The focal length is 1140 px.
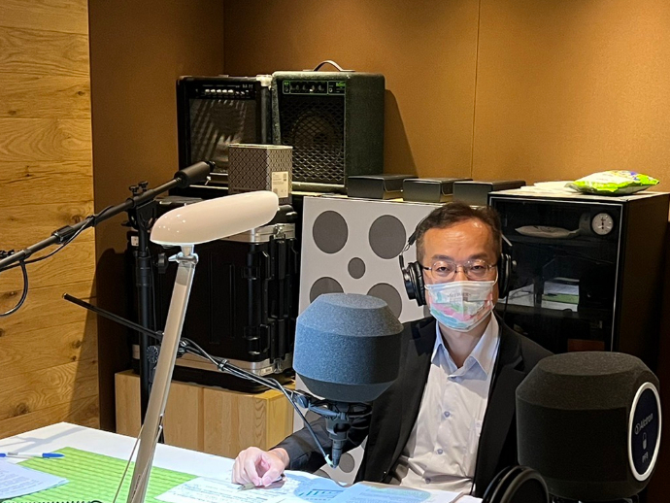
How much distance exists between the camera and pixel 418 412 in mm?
2529

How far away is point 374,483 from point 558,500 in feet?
3.39

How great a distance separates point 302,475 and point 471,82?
6.57 feet

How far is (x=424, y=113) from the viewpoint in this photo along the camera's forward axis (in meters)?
4.05

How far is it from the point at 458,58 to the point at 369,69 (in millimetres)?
359

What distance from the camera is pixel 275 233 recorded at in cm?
378

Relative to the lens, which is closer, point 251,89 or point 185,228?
point 185,228

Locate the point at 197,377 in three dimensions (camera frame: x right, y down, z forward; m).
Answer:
(-0.47, 0.44, 3.92)

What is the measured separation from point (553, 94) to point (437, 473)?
68.0 inches

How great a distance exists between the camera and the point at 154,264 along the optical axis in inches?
104

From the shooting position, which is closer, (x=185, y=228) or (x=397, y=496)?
(x=185, y=228)

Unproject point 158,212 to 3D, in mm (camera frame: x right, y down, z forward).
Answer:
(-593, -129, 3895)

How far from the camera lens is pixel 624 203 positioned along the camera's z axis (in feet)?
10.5

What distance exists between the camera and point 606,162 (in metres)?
3.73

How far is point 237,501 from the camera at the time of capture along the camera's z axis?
2.15m

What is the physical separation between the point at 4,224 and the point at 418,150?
4.71ft

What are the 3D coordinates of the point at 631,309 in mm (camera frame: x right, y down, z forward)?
(877, 171, 3326)

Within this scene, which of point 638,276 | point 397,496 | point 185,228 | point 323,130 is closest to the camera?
point 185,228

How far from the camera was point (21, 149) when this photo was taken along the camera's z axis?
3.66 m

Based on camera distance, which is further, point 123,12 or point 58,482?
point 123,12

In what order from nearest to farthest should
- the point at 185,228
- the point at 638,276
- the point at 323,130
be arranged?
the point at 185,228 → the point at 638,276 → the point at 323,130

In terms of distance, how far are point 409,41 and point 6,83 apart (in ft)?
4.47

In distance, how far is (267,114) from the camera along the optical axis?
159 inches
